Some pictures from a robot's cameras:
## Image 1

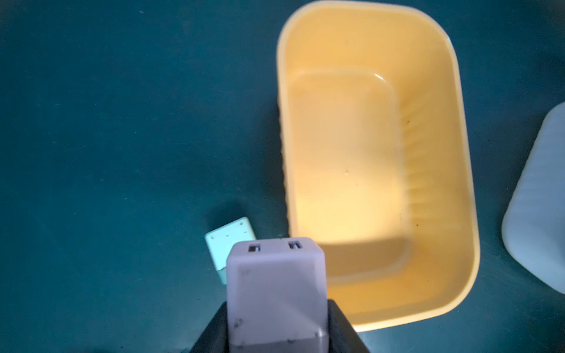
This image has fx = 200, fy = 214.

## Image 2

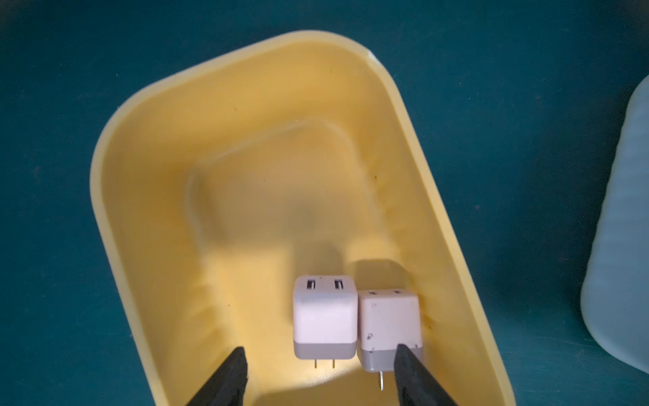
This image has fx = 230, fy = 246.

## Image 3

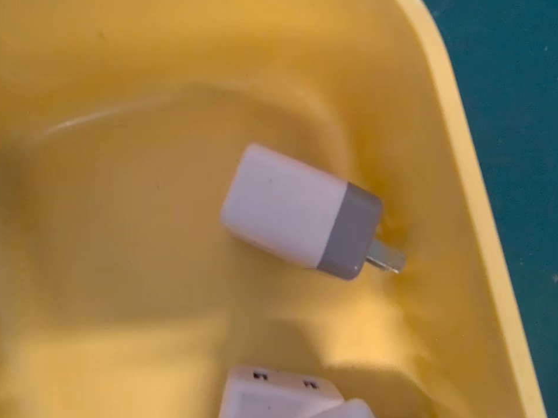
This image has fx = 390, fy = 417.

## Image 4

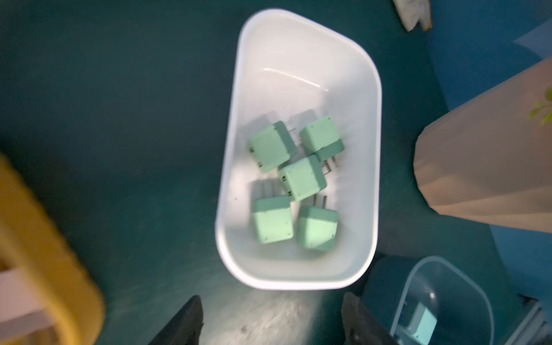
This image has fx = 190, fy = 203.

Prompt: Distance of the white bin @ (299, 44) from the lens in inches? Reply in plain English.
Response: That's 8.4 inches.

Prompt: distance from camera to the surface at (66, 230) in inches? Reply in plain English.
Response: I'd estimate 6.7 inches.

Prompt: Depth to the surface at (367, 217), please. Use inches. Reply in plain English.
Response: 8.3 inches or so.

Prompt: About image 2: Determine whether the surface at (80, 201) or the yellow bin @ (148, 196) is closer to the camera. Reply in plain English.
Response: Should be the yellow bin @ (148, 196).

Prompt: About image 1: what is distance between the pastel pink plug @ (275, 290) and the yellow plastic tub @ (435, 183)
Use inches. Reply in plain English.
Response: Roughly 7.7 inches.

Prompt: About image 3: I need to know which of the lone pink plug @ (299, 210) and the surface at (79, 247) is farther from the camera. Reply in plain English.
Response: The surface at (79, 247).

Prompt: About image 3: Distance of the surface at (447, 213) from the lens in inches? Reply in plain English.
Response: It's 4.0 inches away.

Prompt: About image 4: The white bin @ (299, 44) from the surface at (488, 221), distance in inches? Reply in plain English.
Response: 12.6 inches or so.

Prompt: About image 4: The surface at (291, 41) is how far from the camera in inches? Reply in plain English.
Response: Close to 8.3 inches.

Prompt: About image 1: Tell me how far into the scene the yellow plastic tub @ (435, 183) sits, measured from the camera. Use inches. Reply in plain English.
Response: Roughly 7.5 inches.

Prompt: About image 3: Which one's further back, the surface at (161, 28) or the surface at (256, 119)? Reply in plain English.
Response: Looks like the surface at (256, 119).

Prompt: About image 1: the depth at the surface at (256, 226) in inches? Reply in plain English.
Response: I'd say 8.0 inches.

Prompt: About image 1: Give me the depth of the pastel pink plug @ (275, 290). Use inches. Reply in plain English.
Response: Depth: 2.9 inches.

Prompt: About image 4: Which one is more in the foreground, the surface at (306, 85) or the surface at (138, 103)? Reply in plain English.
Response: It's the surface at (138, 103).

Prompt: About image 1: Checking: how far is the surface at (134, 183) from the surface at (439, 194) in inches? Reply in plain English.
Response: Roughly 11.3 inches.

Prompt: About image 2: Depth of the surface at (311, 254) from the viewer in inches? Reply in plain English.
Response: Around 6.8 inches.

